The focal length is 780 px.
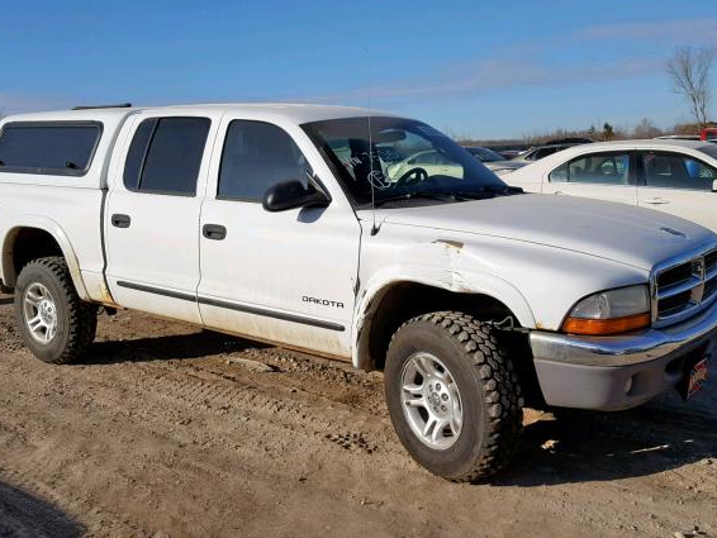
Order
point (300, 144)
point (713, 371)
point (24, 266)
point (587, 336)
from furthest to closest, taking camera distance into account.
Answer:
1. point (24, 266)
2. point (713, 371)
3. point (300, 144)
4. point (587, 336)

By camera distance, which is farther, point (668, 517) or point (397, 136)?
point (397, 136)

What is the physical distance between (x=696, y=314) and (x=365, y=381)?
2386mm

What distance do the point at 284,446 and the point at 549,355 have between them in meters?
1.72

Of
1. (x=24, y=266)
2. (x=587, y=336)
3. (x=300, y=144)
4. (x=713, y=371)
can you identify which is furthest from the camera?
(x=24, y=266)

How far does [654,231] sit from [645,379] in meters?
0.87

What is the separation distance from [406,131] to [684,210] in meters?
4.60

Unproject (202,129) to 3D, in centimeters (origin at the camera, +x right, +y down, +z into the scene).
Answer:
(-104, -93, 517)

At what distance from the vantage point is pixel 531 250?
145 inches

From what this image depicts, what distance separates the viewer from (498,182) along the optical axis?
5225mm

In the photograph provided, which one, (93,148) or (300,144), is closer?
(300,144)

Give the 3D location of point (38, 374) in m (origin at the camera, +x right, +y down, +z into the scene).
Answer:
(-2.50, 0.82, 6.03)

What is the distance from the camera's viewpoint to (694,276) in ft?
13.1

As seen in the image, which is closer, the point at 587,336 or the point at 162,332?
the point at 587,336

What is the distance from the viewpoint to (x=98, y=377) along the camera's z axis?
5908 mm

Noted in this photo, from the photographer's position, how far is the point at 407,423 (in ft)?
13.4

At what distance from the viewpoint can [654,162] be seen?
28.8 ft

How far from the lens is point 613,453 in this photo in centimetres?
423

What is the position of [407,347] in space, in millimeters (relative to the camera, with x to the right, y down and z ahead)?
(250, 403, 3986)

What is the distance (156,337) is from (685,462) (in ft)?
15.3

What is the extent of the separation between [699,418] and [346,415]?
213 cm

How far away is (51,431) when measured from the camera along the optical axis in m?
4.82

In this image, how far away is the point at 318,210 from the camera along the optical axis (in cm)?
439
